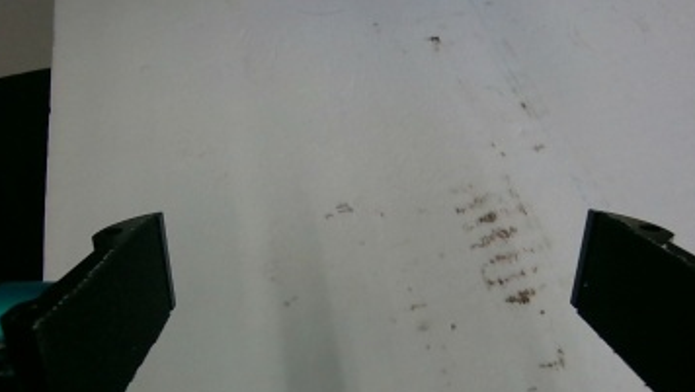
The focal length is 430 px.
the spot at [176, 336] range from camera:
0.204 m
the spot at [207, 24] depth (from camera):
0.296 m
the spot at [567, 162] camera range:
0.261 m
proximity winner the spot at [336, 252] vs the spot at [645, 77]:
the spot at [336, 252]
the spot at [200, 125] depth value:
0.259 m
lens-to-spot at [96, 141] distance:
0.249 m
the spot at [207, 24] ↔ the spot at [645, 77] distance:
0.302 m
